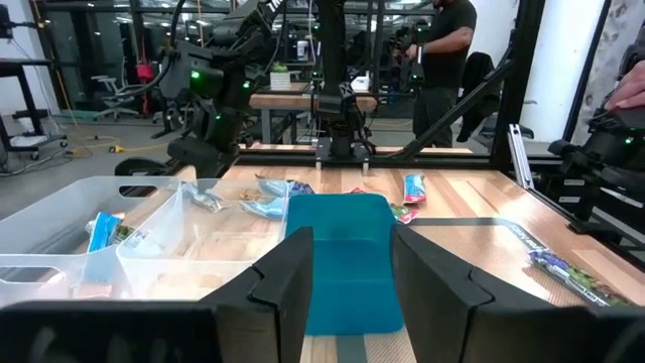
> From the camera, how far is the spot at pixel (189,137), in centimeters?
46.6 centimeters
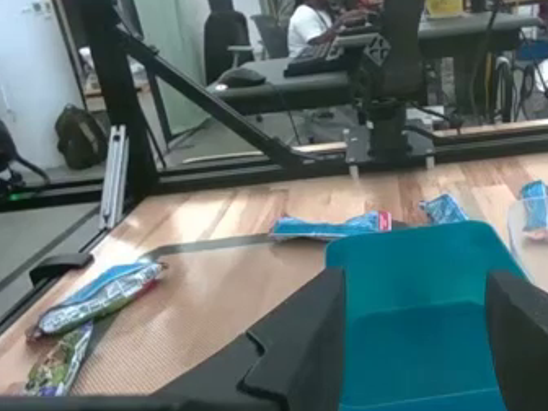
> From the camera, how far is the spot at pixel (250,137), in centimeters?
77.4 centimeters
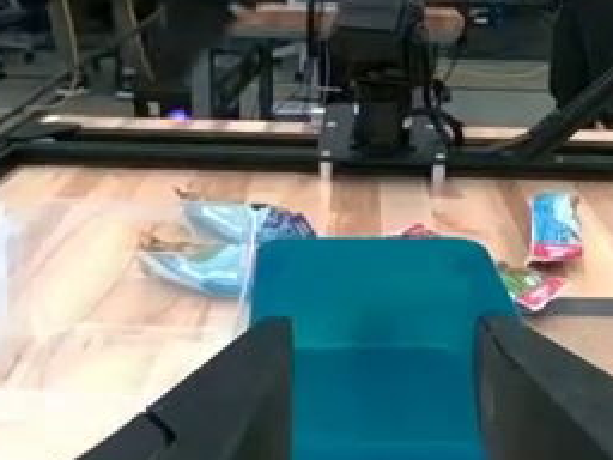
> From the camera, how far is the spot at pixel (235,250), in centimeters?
54.1 centimeters
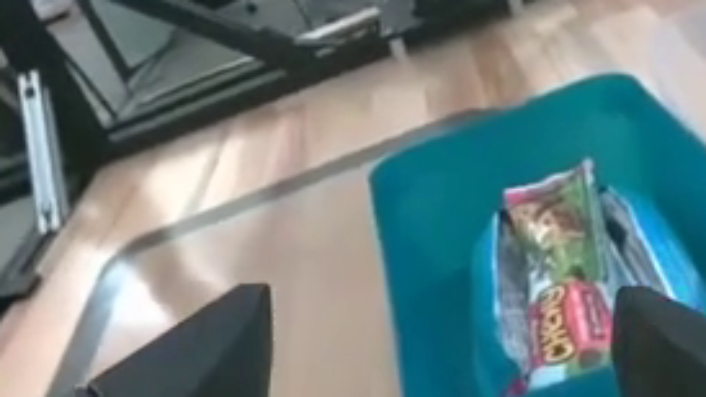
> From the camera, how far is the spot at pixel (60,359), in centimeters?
50.5 centimeters
